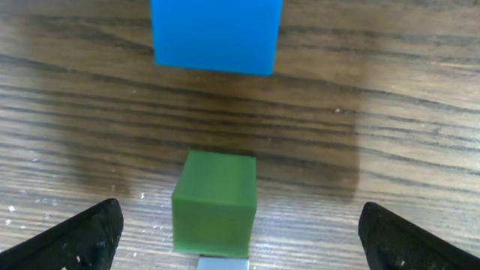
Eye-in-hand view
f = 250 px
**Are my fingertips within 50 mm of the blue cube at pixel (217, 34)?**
no

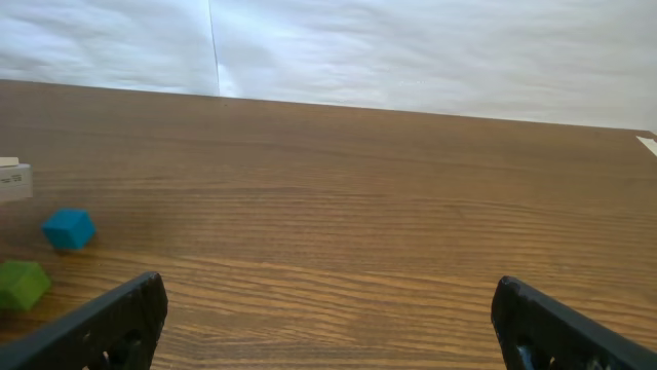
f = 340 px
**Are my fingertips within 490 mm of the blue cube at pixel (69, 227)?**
yes

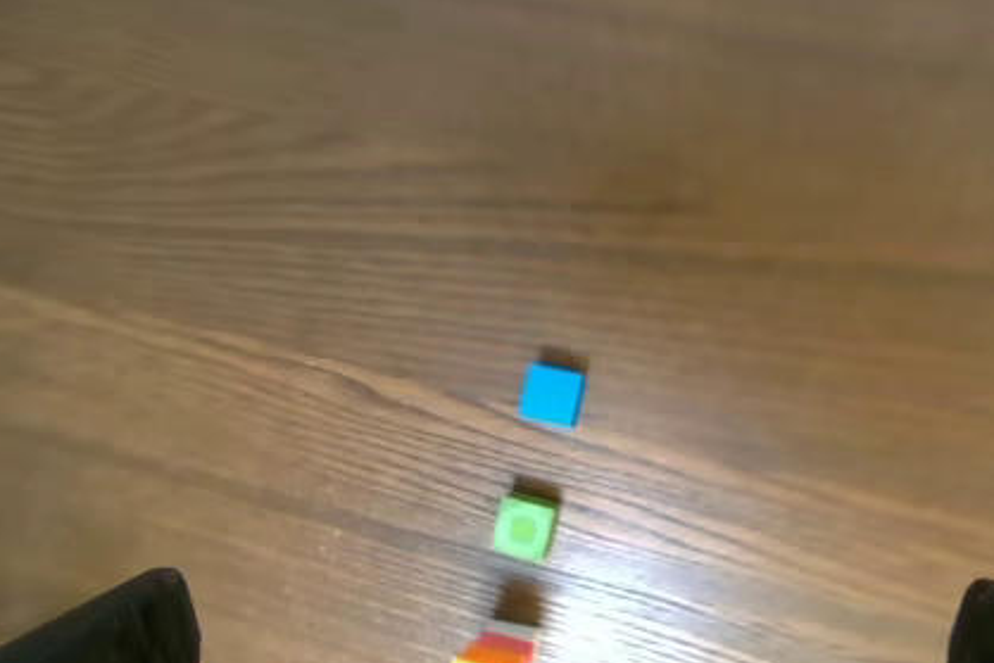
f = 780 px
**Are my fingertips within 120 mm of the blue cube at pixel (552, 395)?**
no

